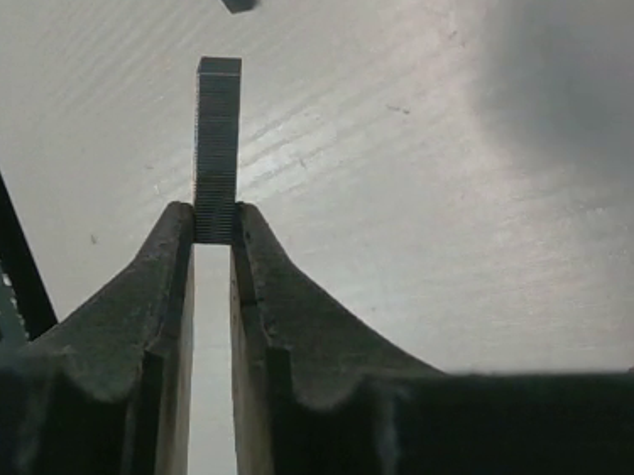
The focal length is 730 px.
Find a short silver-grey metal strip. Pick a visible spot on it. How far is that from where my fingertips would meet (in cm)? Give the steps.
Where the fingertips would meet: at (211, 217), depth ≈ 14.9 cm
Short silver-grey metal strip: at (218, 134), depth ≈ 13.7 cm
Forward = object depth - fingertip depth = 13.7 - 14.9 = -1.2 cm
Right of the fingertips ≈ 0.1 cm
Down from the fingertips ≈ -1.7 cm
Total distance = √(forward² + right² + down²) = √((-1.2)² + 0.1² + (-1.7)²) = 2.1 cm
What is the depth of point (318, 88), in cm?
18.9
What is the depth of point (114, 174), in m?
0.281
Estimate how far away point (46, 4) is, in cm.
28.8
